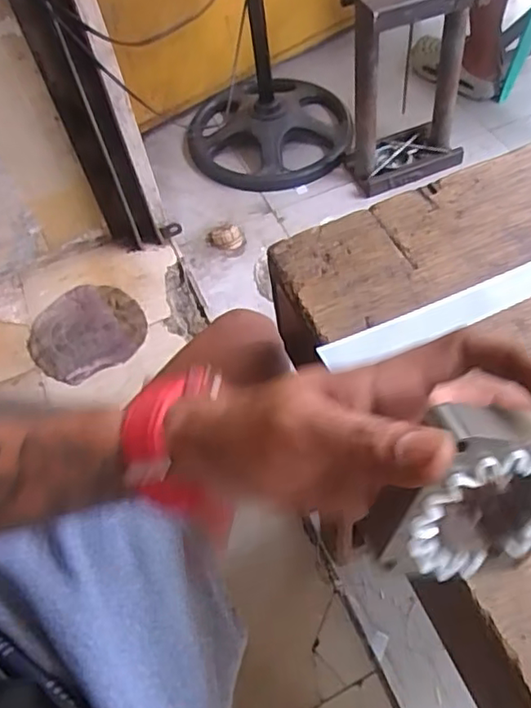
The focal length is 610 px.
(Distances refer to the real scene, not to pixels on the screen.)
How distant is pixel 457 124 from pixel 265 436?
1479 mm

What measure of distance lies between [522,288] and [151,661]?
14.26 inches

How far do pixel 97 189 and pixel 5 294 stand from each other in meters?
0.26

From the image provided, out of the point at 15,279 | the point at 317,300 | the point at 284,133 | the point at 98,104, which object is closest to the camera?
the point at 317,300

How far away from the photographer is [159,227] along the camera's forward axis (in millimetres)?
1145

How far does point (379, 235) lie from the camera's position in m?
0.45

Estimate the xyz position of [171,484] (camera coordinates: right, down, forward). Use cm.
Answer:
(-4.3, 6.0, 30.3)

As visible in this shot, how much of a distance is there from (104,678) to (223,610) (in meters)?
0.11

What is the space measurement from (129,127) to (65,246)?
0.873 feet

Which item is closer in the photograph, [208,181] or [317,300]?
[317,300]

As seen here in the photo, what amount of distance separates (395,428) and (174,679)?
31.9 centimetres

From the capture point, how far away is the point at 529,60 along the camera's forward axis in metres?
1.51

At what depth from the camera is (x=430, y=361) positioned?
243 millimetres

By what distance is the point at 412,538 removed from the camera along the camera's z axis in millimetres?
233

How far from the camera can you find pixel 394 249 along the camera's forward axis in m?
0.44

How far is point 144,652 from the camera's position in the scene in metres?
0.45

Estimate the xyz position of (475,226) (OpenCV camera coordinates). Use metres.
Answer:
(0.162, -0.099, 0.446)

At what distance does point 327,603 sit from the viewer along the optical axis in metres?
0.79

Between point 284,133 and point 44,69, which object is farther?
point 284,133

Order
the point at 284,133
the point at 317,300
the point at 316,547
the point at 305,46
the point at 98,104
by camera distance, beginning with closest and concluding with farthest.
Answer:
the point at 317,300 → the point at 316,547 → the point at 98,104 → the point at 284,133 → the point at 305,46

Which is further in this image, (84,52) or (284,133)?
(284,133)

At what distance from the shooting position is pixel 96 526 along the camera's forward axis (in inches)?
18.56

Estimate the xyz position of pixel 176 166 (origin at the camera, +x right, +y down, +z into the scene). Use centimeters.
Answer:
(-22.0, -48.3, 151.3)
